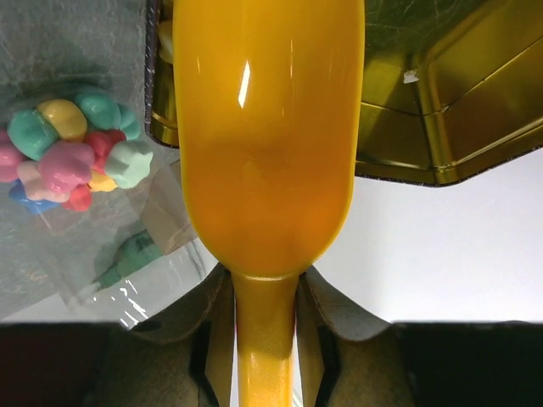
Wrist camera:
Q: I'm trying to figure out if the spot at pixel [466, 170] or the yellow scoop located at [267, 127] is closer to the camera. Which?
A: yellow scoop located at [267, 127]
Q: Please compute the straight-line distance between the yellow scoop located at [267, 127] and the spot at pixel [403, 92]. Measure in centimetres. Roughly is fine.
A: 14
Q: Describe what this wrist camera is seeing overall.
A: A dark gripper at the bottom of the view holds a glossy yellow-orange object with a narrow handle and a wide, rounded end. Behind it are a gold-coloured container with a dark rim and a cluster of colourful lumpy pieces. A clear, shiny item and a white surface are also in view.
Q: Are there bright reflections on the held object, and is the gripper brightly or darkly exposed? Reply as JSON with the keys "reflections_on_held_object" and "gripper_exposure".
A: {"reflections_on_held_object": true, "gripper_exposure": "dark"}
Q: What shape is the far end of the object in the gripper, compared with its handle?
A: It is wide with rounded corners, narrowing sharply to the slimmer handle.
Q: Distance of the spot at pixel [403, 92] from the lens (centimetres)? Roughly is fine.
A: 20
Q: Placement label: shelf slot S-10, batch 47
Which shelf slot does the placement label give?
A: The label gives shelf slot S-10.
